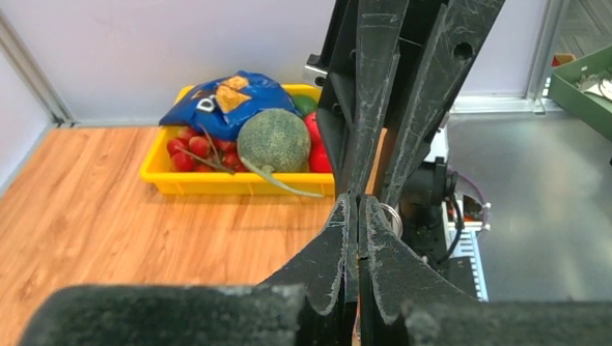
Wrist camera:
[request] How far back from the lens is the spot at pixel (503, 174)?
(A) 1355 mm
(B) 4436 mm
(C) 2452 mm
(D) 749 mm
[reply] D
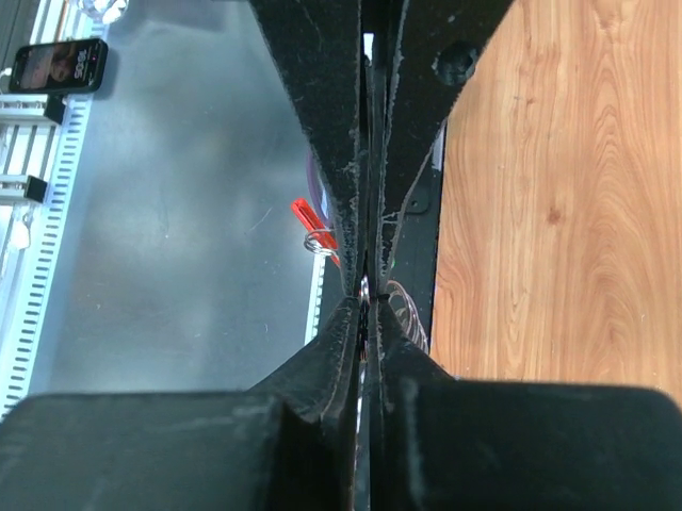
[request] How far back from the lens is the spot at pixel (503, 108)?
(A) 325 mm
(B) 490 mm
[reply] B
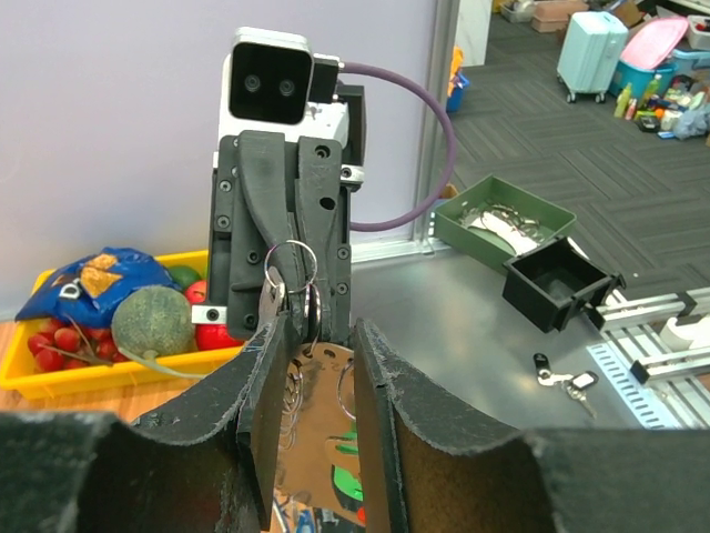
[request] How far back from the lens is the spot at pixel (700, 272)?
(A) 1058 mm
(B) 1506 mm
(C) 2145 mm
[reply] C
